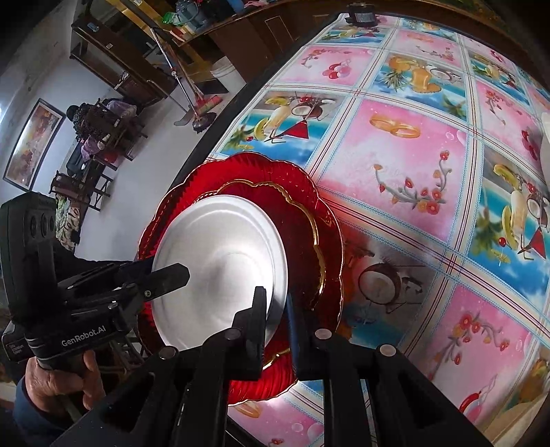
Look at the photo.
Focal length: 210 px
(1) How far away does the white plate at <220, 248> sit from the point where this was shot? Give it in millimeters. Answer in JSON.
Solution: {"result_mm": 175}
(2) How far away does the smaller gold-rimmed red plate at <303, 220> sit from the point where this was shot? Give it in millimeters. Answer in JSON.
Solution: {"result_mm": 146}
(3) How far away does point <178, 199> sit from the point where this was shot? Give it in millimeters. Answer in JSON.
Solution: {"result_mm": 202}
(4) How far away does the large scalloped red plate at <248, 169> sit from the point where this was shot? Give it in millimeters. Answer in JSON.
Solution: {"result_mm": 176}
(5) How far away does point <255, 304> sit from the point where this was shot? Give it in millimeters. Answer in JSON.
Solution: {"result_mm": 102}
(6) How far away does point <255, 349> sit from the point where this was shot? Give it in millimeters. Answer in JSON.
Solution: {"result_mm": 72}
